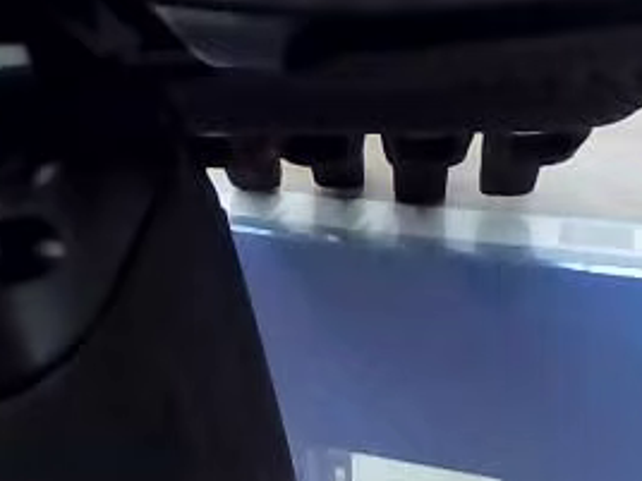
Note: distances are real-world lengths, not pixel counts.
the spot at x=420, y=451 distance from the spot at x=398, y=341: 1.2in.
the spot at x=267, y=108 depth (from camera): 2.6in.
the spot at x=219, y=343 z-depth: 2.4in.
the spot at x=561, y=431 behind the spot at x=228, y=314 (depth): 4.0in.
